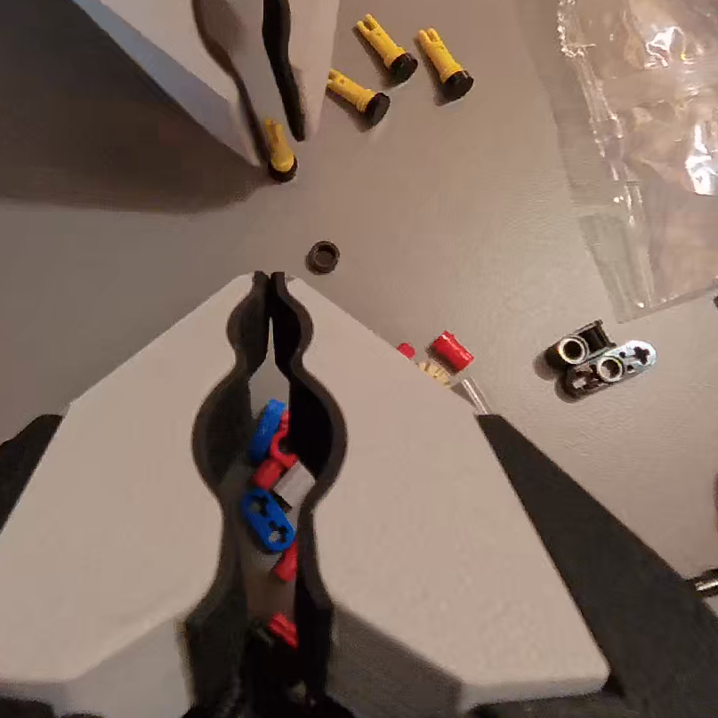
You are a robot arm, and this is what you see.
Of the spot at [541, 506] and the spot at [411, 331], the one farther from the camera is the spot at [411, 331].
Of the two, the spot at [211, 94] and the spot at [101, 87], the one nearest the camera is the spot at [211, 94].
From the camera's viewpoint, the closer of the spot at [135, 2] and the spot at [170, 297] is the spot at [135, 2].
